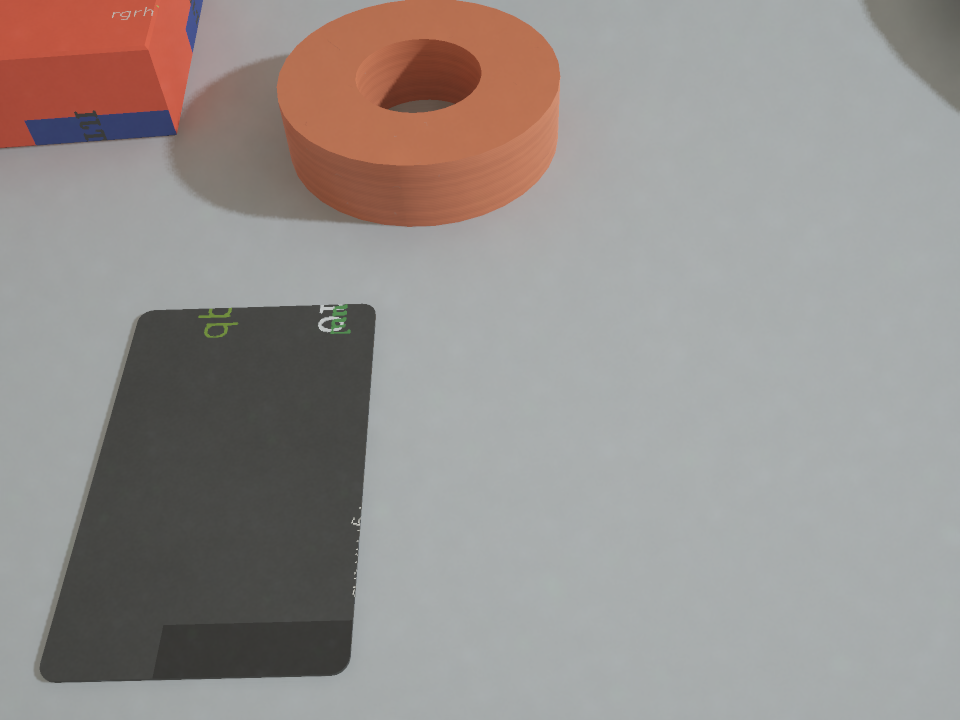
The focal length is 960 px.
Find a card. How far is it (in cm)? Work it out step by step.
Location: (223, 501)
Opposite edges: (91, 484), (361, 504)
Size in pixels = sqrt((361 - 91)^2 + (504 - 484)^2) = 271 px
Actual size: about 5.4 cm
Depth = focal length * actual size / size in pixels = 960 * 5.4 / 271 = 19.1 cm
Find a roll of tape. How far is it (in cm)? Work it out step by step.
Location: (424, 149)
Opposite edges: (281, 113), (558, 113)
Size in pixels = 558 - 281 = 277 px
Actual size: about 6.8 cm
Depth = focal length * actual size / size in pixels = 960 * 6.8 / 277 = 23.6 cm
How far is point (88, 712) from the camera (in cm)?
16.2
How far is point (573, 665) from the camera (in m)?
0.16
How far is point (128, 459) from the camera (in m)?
0.19
